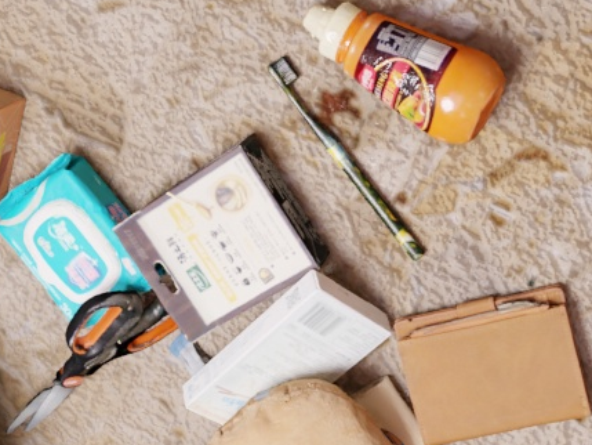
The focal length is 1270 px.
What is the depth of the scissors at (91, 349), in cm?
108.3
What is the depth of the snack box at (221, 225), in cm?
99.2
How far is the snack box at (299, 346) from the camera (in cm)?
100.6
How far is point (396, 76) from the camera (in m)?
0.86
